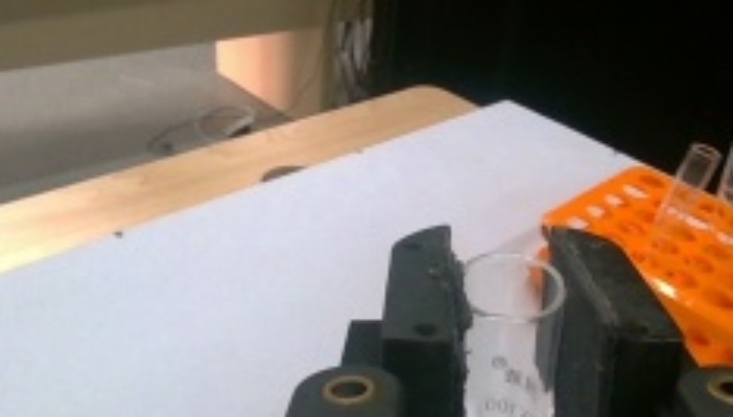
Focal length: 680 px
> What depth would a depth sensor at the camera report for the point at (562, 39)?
1313 millimeters.
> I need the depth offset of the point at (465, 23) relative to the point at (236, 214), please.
1005 millimeters.
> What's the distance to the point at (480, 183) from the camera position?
524 millimeters.
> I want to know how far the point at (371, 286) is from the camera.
406 millimeters.
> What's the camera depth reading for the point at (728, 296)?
342 millimeters.
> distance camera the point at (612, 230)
393 millimeters.
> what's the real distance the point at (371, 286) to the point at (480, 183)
160 millimeters.
